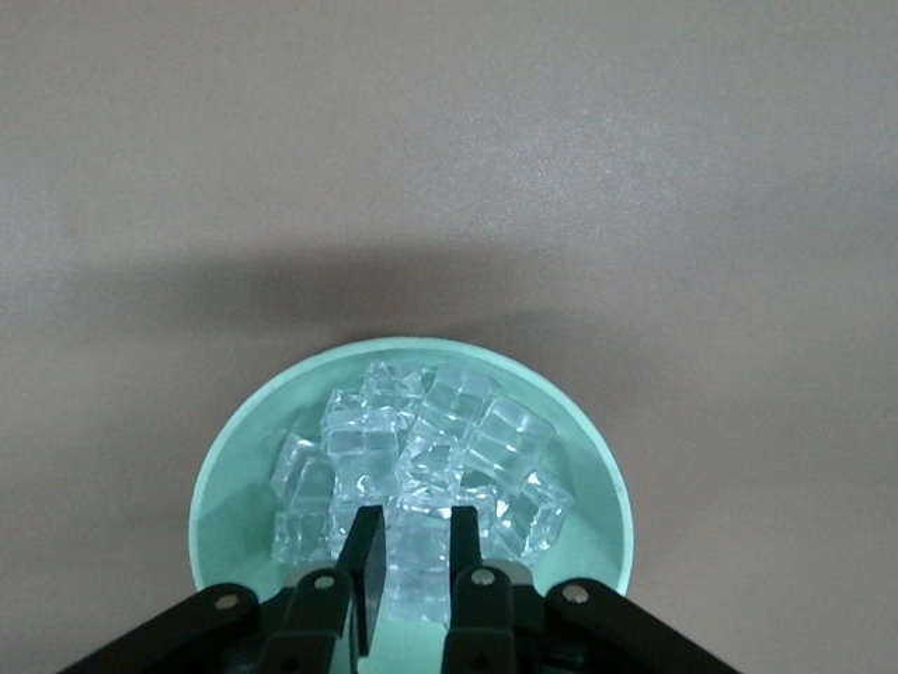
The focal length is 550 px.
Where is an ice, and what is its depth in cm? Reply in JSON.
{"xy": [510, 441], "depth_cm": 19.0}
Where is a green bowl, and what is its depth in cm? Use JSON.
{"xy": [232, 509], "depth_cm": 17.9}
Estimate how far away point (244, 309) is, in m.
0.203
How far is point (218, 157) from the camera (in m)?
0.192
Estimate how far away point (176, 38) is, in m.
0.184
